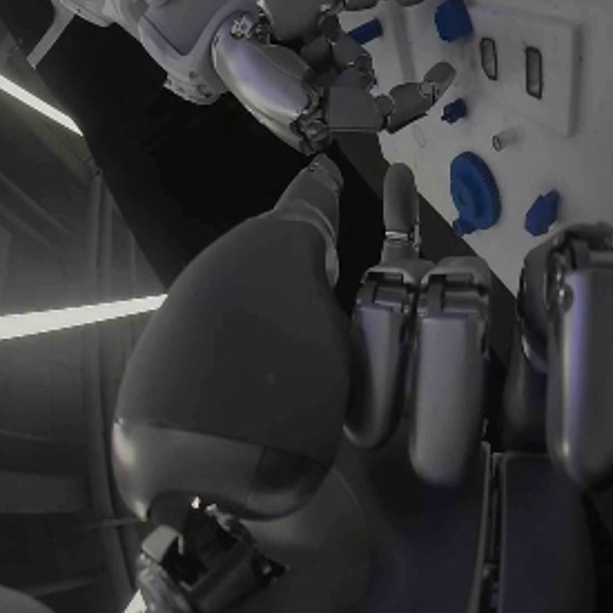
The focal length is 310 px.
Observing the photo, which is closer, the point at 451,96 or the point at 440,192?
the point at 451,96

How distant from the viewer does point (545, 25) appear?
0.090 m

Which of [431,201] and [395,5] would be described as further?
[431,201]

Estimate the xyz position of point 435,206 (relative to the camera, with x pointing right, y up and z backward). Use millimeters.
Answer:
(165, 99, -353)

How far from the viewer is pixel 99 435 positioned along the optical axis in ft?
7.144

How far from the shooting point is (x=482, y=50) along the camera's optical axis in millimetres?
141

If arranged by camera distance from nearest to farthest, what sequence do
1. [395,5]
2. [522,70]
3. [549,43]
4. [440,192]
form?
[549,43]
[522,70]
[395,5]
[440,192]

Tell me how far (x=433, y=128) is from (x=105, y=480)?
111.63 inches

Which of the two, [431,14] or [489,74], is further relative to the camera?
[431,14]

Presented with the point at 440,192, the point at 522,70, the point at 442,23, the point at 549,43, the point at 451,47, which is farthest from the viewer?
the point at 440,192

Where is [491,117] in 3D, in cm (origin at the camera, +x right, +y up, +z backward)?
(13.9, 10.9, -17.8)

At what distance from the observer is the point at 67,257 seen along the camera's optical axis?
2.434 meters

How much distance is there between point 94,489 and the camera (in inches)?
79.63

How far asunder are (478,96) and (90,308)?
265.4cm

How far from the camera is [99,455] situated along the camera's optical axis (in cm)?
213.2

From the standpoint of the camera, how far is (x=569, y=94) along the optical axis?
9.8 cm

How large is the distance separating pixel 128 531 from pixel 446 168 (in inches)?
112.85

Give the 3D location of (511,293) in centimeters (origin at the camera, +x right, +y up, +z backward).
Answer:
(20.7, 0.3, -26.3)

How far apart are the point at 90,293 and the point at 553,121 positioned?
2.979 meters

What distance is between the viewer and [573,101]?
0.330ft

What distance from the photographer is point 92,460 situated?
82.81 inches

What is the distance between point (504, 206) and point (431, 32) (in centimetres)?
13.5

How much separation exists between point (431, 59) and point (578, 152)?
0.150 meters
